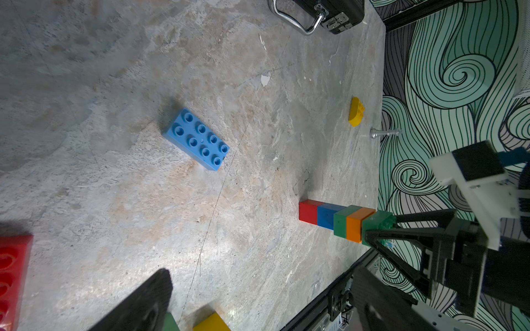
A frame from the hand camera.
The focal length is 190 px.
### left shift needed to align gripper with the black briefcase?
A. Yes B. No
B.

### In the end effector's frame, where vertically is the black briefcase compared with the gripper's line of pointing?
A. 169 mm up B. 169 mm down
A.

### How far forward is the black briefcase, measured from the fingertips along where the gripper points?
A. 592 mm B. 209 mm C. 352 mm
C.

